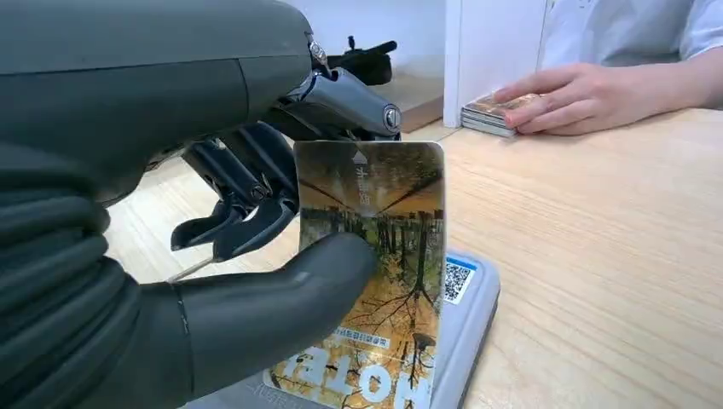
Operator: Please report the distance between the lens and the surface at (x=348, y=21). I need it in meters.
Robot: The z-distance from the camera to the surface at (x=348, y=21) is 0.653 meters.
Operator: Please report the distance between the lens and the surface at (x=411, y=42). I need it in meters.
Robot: The z-distance from the camera to the surface at (x=411, y=42) is 0.580 meters.
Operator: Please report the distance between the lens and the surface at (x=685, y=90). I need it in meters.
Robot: The z-distance from the camera to the surface at (x=685, y=90) is 0.354 meters.
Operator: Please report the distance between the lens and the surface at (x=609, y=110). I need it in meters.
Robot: The z-distance from the camera to the surface at (x=609, y=110) is 0.337 meters.
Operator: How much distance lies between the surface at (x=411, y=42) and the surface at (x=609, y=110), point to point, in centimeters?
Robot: Going straight from the surface at (x=411, y=42) to the surface at (x=609, y=110) covers 33.5 centimeters.
